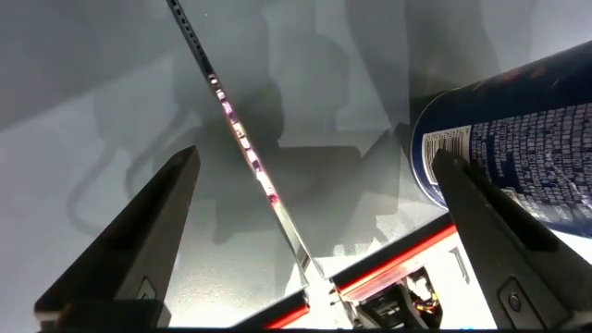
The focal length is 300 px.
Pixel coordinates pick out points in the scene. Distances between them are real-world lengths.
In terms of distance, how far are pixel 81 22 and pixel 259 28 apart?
0.089 meters

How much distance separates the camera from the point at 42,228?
0.151m

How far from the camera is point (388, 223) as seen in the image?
6.47 inches

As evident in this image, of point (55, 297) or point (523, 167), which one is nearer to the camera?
point (55, 297)

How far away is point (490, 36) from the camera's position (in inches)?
6.41

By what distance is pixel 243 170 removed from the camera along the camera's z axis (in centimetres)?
15.9

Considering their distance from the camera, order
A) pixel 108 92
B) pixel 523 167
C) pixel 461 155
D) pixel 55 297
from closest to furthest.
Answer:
1. pixel 55 297
2. pixel 523 167
3. pixel 461 155
4. pixel 108 92

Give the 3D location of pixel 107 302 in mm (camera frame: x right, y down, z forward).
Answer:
(-39, 28, 64)

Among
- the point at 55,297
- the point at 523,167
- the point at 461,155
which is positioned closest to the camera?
the point at 55,297

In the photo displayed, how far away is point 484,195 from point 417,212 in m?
0.069

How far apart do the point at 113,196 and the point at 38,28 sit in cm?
9.1

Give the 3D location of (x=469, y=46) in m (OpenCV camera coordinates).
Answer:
(0.095, -0.067, 0.162)

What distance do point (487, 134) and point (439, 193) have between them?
4.7 centimetres

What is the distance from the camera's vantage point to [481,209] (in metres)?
0.093

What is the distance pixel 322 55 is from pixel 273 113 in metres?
0.041

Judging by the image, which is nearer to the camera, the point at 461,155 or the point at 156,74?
the point at 461,155

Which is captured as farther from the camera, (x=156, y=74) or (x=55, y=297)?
(x=156, y=74)

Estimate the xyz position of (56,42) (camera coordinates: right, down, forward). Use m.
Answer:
(-0.119, -0.064, 0.151)

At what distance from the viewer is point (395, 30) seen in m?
0.162

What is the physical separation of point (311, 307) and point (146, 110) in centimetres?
13.6

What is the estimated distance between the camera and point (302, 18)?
16.1 cm

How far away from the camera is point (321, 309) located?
16.4cm

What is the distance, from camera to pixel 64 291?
0.067 meters
